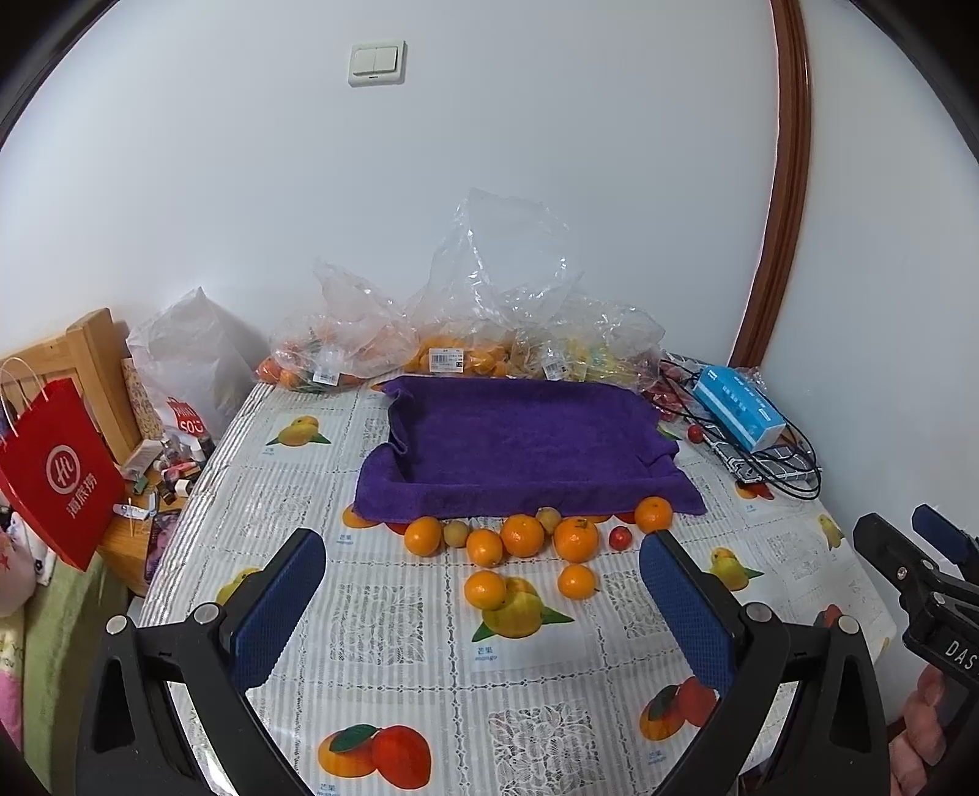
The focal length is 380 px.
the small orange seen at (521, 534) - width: 4.1 centimeters.
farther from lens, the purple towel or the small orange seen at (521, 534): The purple towel.
